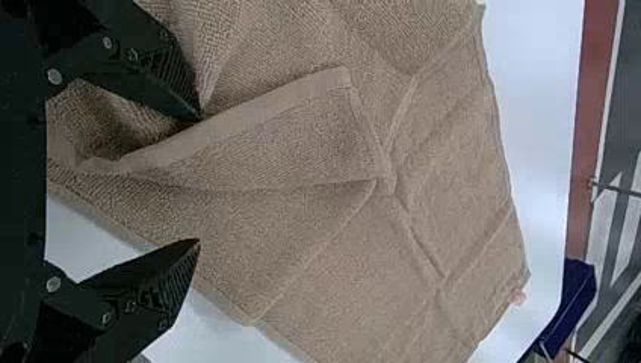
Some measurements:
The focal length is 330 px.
I'm trying to figure out if the surface at (531, 15) or the surface at (446, 38) is closer to the camera. Which? Answer: Pretty sure it's the surface at (446, 38).
If I'm looking through this camera, how far away is the surface at (449, 82)? Round it. Answer: Roughly 31cm from the viewpoint.
Any idea how far the surface at (446, 38) is from the surface at (625, 322)? Round it. Answer: They're about 794cm apart.
please estimate depth for the surface at (274, 336)
Round it. Answer: Somewhere near 29cm.
Can you tell me which is farther away, the surface at (620, 315) or the surface at (638, 127)? Answer: The surface at (620, 315) sits farther back.
